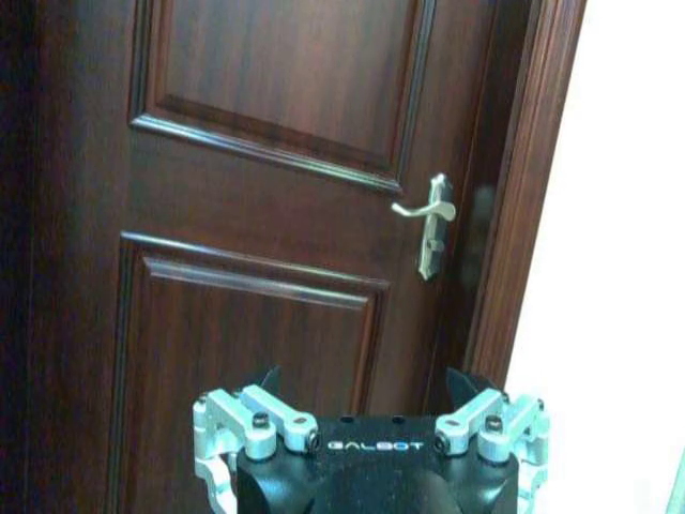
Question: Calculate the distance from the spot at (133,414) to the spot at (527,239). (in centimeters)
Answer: 70.4

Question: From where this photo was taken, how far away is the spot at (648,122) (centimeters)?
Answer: 61.2

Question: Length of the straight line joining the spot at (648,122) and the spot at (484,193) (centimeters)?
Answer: 30.3

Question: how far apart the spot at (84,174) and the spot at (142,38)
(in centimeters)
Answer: 17.9

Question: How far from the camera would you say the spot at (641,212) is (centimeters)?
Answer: 63.8

